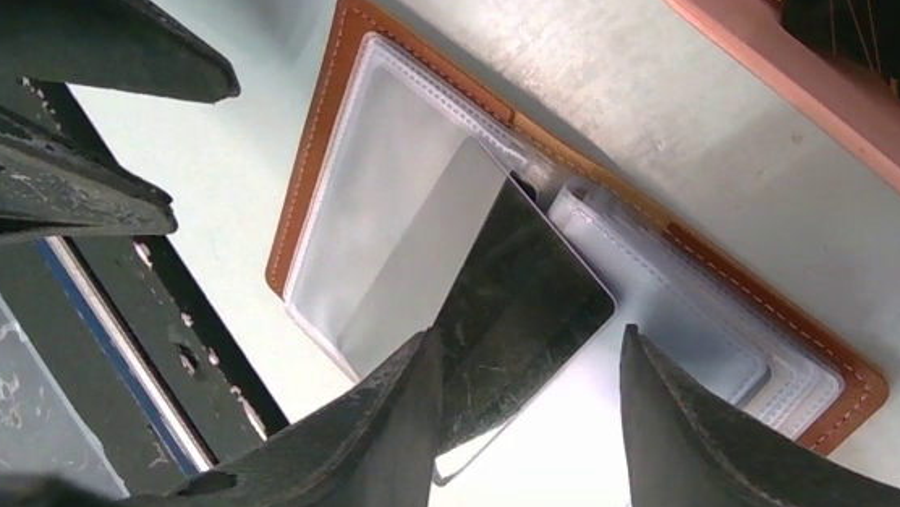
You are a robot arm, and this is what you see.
Prompt: Moving forward 0.1 metres, would the gripper's fingertips stop short of the brown card holder located at (361, 20)? Return a boolean.
Response: false

Prompt: is the robot's hand on the left or right of the brown card holder located at (361, 20) in this shot?
Response: right

